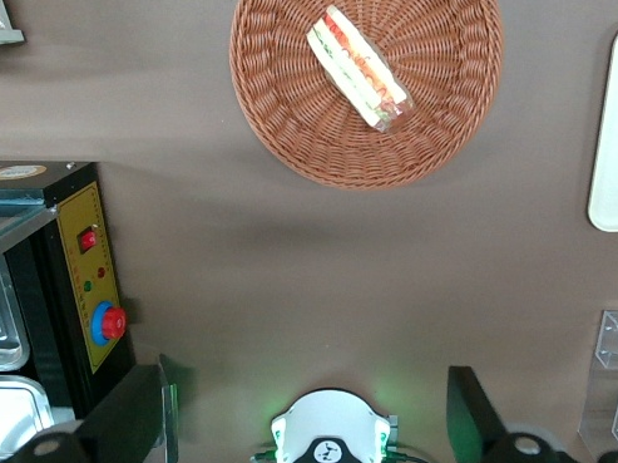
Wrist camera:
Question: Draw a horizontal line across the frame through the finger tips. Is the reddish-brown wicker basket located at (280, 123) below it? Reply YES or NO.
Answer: NO

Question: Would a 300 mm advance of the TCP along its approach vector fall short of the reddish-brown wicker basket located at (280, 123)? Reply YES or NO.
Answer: YES

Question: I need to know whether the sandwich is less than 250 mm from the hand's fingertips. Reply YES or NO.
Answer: NO

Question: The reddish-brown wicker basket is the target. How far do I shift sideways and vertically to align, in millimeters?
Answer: left 61 mm and up 93 mm

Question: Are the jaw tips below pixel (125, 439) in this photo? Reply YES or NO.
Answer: NO

